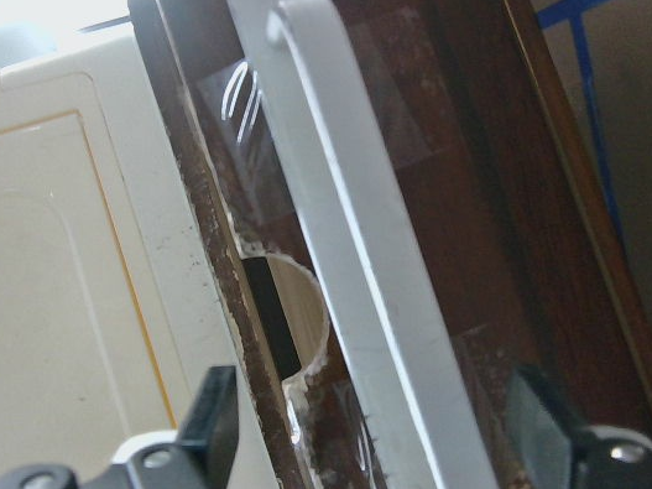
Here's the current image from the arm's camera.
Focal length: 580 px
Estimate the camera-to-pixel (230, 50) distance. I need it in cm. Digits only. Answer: 18.4
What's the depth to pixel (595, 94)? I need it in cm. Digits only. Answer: 28.5
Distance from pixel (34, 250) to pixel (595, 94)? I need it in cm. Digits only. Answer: 28.9
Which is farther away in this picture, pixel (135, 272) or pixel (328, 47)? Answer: pixel (135, 272)
